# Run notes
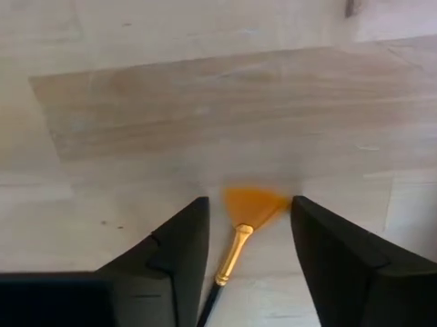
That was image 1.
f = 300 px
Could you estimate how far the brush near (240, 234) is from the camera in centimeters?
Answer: 11.2 centimetres
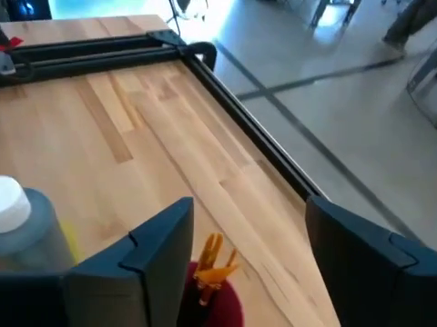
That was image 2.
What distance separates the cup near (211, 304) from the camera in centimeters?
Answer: 20.9 centimetres
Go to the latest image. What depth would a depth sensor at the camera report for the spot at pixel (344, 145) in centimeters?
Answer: 187.8 centimetres
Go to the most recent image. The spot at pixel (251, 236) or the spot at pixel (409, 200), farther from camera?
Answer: the spot at pixel (409, 200)
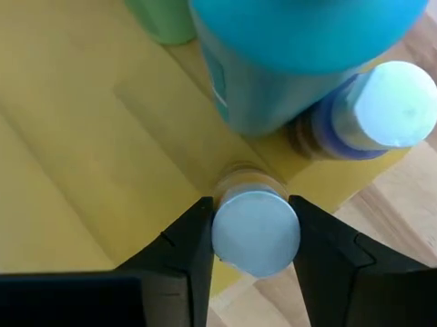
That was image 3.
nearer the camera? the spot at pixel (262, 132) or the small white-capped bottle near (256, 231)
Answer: the small white-capped bottle near (256, 231)
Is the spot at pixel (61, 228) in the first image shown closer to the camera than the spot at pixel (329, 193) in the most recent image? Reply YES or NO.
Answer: YES
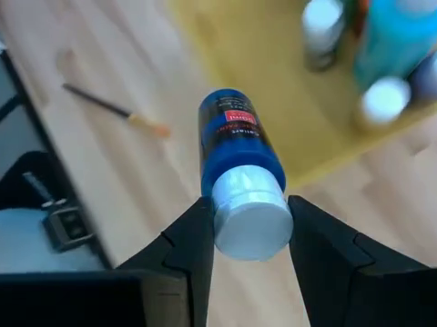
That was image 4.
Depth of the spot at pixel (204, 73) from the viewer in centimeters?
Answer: 35.9 centimetres
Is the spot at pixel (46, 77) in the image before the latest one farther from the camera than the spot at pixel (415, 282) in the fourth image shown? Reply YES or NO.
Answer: YES
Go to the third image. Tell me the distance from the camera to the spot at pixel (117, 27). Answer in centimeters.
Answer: 19.4 centimetres
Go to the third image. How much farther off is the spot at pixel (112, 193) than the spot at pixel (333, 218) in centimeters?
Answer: 10.9 centimetres
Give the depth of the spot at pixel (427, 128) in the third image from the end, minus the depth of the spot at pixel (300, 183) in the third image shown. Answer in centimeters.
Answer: 202.9 centimetres
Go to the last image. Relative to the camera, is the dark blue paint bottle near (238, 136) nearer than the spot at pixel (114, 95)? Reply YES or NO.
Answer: YES
